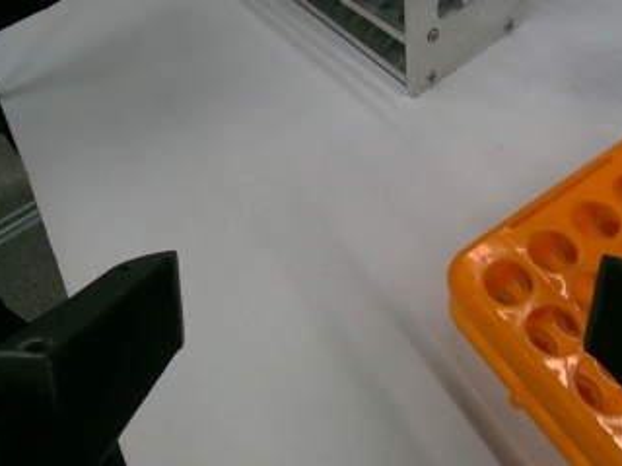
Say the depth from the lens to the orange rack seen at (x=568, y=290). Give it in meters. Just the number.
0.148
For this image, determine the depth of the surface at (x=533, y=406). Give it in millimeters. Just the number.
154
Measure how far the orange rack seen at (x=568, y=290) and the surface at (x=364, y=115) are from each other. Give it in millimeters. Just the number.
173
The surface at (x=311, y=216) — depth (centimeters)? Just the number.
24.8
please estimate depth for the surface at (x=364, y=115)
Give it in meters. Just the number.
0.277
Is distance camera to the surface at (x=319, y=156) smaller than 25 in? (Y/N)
Y
